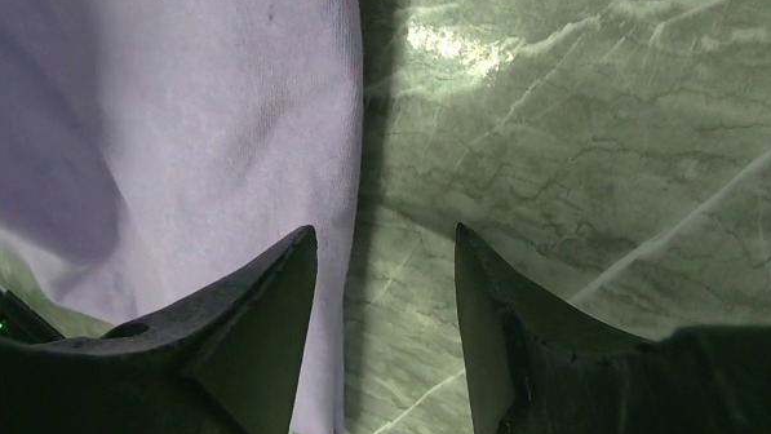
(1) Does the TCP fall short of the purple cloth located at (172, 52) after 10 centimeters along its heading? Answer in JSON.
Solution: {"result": false}
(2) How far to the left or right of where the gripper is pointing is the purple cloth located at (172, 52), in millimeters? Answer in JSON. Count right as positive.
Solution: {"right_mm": -69}
